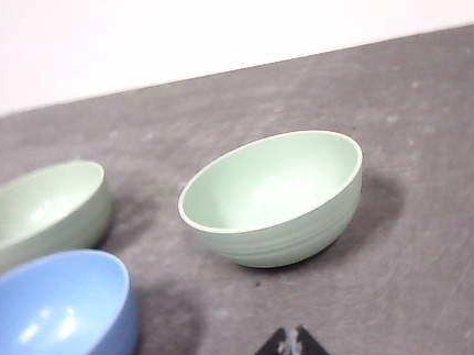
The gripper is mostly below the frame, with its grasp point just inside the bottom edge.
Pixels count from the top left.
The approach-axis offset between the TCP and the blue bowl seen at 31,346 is 18.5cm.
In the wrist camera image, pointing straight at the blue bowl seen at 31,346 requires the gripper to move down.
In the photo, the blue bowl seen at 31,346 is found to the left of the gripper.
